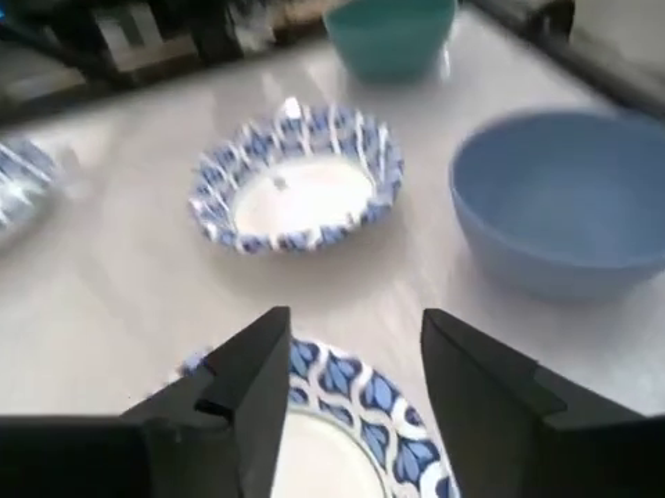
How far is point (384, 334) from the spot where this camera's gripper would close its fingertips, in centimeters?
22.1

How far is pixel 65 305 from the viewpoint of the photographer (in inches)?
14.99

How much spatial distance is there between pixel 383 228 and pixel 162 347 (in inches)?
8.26

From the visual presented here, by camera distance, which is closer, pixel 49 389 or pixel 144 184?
pixel 49 389

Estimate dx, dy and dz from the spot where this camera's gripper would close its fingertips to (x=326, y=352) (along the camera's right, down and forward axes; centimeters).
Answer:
(-1.0, 4.3, 15.7)

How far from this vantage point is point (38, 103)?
2.210 ft

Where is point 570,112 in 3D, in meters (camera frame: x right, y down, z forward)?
(0.184, -0.106, 0.352)

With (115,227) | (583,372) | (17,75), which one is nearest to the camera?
(583,372)

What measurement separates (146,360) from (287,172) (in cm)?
22.2

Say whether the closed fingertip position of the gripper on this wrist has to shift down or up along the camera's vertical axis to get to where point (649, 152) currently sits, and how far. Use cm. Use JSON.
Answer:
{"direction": "up", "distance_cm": 8.6}

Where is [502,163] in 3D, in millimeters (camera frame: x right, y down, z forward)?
(131, -66, 352)

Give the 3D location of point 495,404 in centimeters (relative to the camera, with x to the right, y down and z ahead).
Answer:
(2.5, 2.4, 7.0)

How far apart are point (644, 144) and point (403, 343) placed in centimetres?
22.2

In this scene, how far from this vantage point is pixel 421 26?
51.9 cm

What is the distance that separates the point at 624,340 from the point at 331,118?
30.5 centimetres

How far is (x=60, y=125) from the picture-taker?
0.627 metres

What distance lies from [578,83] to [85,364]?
582 mm

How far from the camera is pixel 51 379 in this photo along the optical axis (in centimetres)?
33.0

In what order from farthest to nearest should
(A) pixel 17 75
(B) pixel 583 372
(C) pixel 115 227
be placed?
(A) pixel 17 75 > (C) pixel 115 227 > (B) pixel 583 372

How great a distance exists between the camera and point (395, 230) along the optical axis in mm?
398

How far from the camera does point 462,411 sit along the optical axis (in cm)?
8.2

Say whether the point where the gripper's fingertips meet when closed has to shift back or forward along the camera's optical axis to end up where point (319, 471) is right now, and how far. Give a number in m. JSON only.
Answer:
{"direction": "forward", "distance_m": 0.154}

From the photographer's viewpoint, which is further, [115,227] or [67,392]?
[115,227]

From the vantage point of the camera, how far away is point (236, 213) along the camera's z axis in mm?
411

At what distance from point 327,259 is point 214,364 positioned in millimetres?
311

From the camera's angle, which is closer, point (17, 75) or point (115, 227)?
point (115, 227)

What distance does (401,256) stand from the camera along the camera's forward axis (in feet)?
1.233
